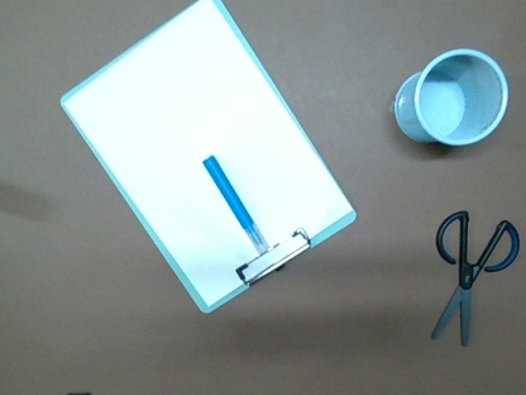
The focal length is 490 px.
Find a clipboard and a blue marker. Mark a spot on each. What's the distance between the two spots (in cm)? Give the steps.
Clipboard: at (190, 95), depth ≈ 56.8 cm
Blue marker: at (210, 162), depth ≈ 56.3 cm
Gap across the image ≈ 8.3 cm
Depth gap = 56.8 − 56.3 = 0.5 cm
Distance = √(gap across the image² + depth gap²) = √(8.3² + 0.5²) = 8.3 cm
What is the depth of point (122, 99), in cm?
57.1
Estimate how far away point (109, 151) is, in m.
0.58
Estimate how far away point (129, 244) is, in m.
0.59
